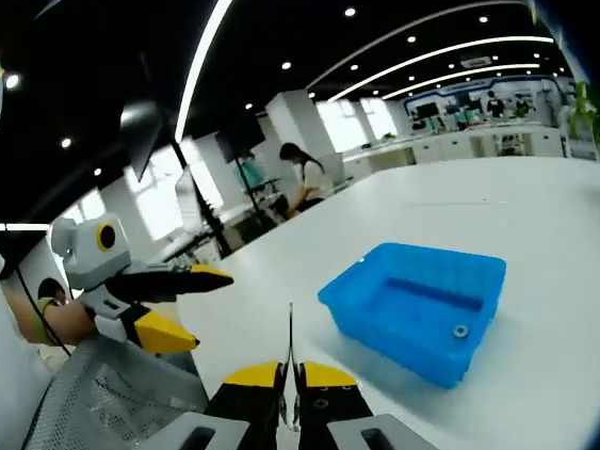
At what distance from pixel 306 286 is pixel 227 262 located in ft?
1.295

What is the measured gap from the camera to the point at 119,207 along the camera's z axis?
3205mm

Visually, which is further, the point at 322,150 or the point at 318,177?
the point at 322,150

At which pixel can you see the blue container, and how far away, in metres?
[412, 300], 0.225 metres

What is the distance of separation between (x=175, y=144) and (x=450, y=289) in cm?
102.4

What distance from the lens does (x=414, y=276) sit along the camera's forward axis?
244mm

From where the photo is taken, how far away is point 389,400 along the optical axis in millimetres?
128

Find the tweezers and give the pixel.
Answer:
(289, 348)

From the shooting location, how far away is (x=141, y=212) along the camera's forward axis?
3.445m

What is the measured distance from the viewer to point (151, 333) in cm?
11.8

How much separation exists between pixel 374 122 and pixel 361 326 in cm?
654.7

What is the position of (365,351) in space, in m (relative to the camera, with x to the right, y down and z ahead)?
(0.067, 0.123, 0.191)

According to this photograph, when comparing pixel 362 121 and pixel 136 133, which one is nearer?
pixel 136 133

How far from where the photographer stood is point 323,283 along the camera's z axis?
0.350 m

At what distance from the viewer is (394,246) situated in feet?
0.855

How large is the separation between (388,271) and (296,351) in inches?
6.05

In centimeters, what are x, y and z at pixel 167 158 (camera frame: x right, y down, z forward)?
(-254.8, -139.0, 374.2)

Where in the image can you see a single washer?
(461, 331)

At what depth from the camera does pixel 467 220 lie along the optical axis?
336 mm

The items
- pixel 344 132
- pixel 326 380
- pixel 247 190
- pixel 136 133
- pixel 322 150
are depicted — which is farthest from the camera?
pixel 344 132
